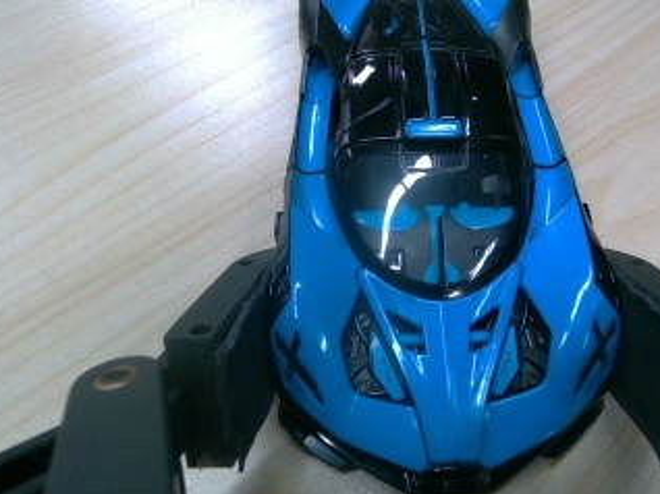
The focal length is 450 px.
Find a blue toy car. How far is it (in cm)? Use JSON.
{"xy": [445, 326], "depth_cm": 7.3}
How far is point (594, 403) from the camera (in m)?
0.078
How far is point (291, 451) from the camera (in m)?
0.094
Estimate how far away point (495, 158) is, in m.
0.081
